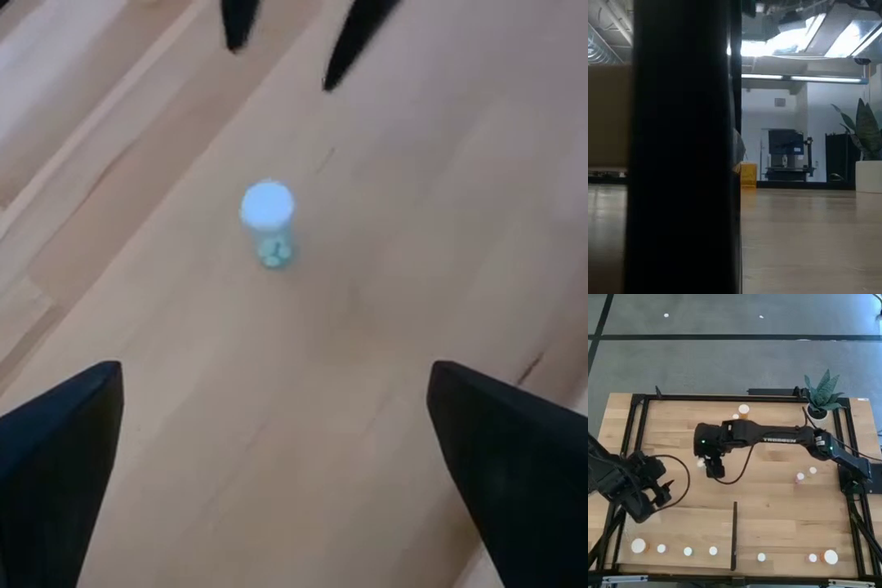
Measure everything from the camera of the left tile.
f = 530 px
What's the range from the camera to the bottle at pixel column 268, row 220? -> 271 mm
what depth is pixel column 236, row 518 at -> 279 mm
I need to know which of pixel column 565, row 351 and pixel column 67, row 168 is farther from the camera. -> Pixel column 67, row 168
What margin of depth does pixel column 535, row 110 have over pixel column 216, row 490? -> 74 mm
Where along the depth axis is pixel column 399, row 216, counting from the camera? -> 336 mm
